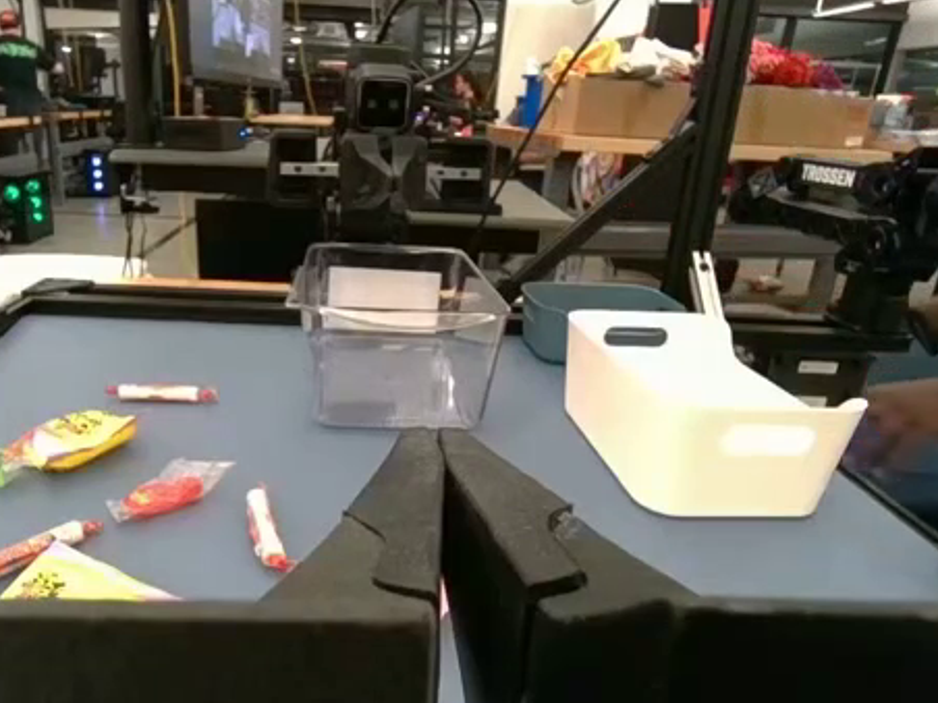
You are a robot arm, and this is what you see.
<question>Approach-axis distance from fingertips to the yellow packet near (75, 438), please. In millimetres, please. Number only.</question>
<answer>307</answer>
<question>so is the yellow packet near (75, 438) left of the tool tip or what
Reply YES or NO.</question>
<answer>YES</answer>
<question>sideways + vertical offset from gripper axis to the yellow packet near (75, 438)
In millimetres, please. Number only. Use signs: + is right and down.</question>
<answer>[-213, 151]</answer>
